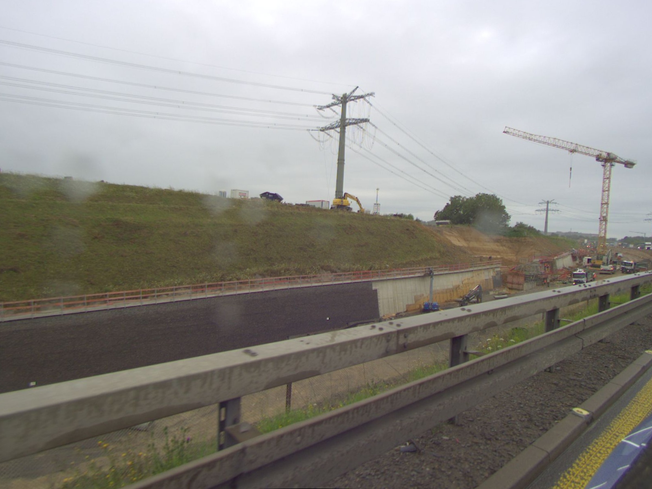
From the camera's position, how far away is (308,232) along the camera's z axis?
64.1 metres

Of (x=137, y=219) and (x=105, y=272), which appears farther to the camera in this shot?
(x=137, y=219)

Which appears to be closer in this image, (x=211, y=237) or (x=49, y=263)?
(x=49, y=263)

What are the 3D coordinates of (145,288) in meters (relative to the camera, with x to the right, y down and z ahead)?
(-16.84, 3.94, 37.24)

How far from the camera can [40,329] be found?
105ft

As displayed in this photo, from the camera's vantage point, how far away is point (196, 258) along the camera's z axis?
4747 cm

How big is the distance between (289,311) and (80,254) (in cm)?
2321

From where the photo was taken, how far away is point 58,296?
32.7 m

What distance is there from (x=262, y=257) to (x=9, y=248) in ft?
88.4

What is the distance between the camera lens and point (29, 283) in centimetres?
3539

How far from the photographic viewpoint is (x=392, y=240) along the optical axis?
76.6 meters

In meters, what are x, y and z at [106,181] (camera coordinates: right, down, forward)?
(-31.39, -8.64, 56.57)

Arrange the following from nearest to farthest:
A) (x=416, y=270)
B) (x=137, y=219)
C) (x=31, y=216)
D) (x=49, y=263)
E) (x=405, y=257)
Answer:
(x=49, y=263) → (x=31, y=216) → (x=137, y=219) → (x=416, y=270) → (x=405, y=257)

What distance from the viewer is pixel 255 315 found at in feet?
147

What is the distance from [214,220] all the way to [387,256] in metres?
30.1

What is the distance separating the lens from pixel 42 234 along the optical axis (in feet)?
134

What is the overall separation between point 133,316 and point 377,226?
51.9 metres

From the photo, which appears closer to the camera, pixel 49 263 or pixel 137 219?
pixel 49 263

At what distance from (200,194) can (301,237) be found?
17.8 metres

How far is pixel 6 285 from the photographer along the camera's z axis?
34187 millimetres

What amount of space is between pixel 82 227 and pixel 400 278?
1726 inches

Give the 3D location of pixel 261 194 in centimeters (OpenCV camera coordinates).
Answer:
(-1205, -886, 7469)

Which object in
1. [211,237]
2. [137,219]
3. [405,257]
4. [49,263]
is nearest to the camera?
[49,263]
